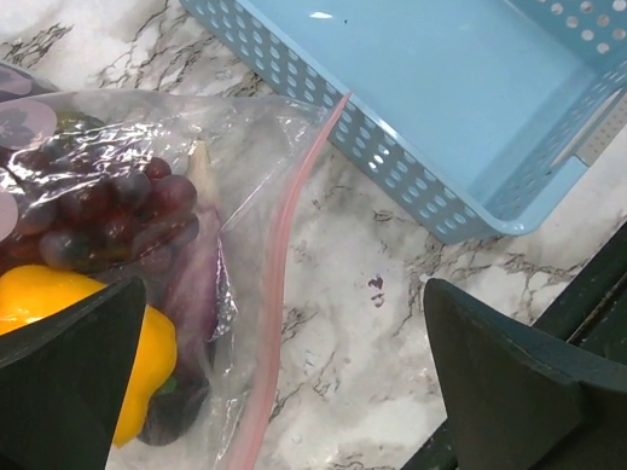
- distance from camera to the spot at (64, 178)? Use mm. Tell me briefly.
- 189 mm, roughly.
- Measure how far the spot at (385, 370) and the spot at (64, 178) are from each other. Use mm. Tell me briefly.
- Roughly 219 mm.
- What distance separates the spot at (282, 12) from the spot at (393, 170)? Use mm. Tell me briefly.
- Roughly 159 mm in a straight line.
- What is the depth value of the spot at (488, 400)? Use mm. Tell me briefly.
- Around 100 mm.
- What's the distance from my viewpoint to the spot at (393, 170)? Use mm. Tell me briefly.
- Depth: 291 mm.
